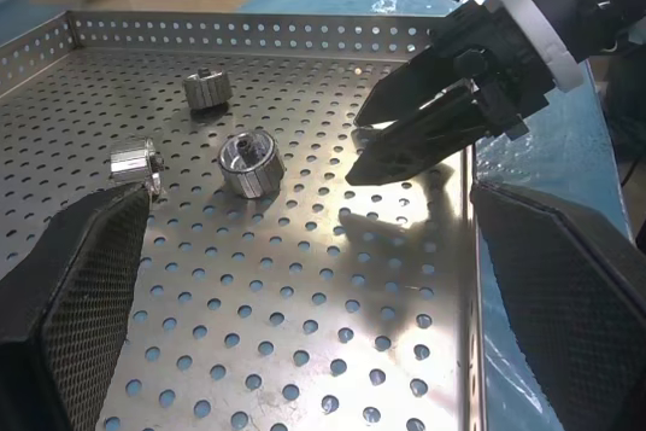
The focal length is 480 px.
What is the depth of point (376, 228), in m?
0.246
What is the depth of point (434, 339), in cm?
19.0
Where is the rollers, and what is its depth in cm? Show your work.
Pixel: (247, 164)
Edge pixels: (241, 133), (261, 198)
Size in the image = √((261 − 241)² + (198 − 133)²) = 68 px
True size ≈ 4.1 cm
Distance from the camera = focal length × true size ÷ size in the image = 480 × 4.1 ÷ 68 = 28.9 cm
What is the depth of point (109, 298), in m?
0.079
